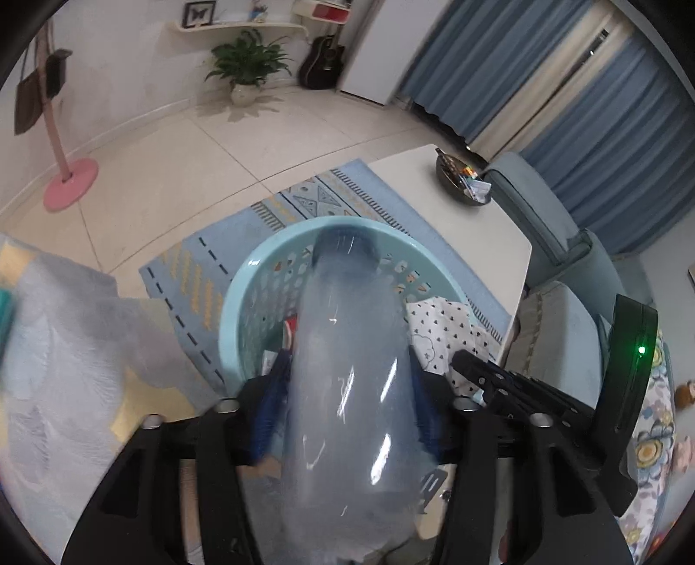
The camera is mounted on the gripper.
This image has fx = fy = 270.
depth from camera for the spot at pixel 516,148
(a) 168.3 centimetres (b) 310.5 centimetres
a
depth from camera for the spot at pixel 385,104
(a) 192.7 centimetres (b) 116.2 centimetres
a
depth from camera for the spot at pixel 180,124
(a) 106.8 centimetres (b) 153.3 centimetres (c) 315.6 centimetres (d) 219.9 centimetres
a
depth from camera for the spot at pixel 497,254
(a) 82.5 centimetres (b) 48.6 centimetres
a
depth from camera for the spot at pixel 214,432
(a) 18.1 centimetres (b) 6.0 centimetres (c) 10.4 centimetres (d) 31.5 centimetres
b
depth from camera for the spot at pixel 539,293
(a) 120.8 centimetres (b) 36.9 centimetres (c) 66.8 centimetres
a
